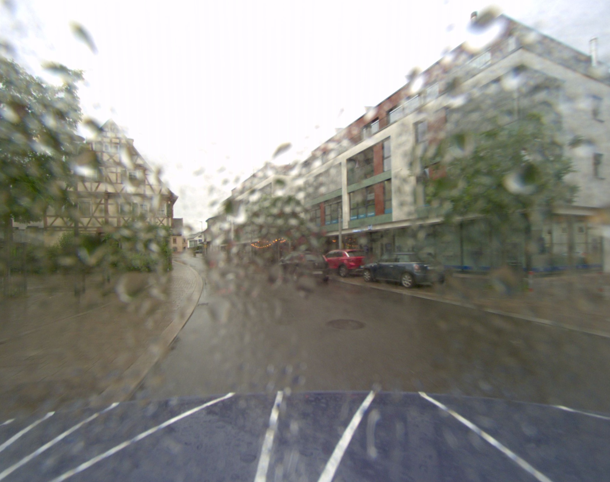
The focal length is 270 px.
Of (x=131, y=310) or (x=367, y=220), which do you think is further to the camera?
(x=367, y=220)

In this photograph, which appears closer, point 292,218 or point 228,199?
point 292,218

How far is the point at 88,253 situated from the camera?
19697mm

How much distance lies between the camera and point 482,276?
15542 mm

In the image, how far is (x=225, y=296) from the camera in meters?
9.90

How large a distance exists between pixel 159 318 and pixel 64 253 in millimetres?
19321

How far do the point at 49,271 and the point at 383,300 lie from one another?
2088 centimetres

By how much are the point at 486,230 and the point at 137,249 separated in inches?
927

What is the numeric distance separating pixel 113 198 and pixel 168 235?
5.72 meters

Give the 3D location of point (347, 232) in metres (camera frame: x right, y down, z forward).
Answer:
(3.52, -0.70, 23.97)

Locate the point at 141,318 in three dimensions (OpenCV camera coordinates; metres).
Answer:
(-4.12, 1.95, 6.47)

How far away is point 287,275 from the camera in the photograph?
13.6 metres

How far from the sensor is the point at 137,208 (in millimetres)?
23956

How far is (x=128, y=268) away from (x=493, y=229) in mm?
22897

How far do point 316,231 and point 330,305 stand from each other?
67.5ft

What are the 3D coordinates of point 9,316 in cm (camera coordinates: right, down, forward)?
(-756, 193, 630)

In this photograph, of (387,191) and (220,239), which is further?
(220,239)

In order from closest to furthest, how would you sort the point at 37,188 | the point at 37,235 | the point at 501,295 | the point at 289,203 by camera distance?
the point at 37,188 < the point at 501,295 < the point at 289,203 < the point at 37,235

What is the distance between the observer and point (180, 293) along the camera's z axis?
34.1 ft

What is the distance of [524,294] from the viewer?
10294mm

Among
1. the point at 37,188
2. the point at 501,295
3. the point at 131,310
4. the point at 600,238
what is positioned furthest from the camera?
the point at 600,238

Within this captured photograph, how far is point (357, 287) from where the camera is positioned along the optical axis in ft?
41.2

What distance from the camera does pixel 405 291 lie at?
10985mm
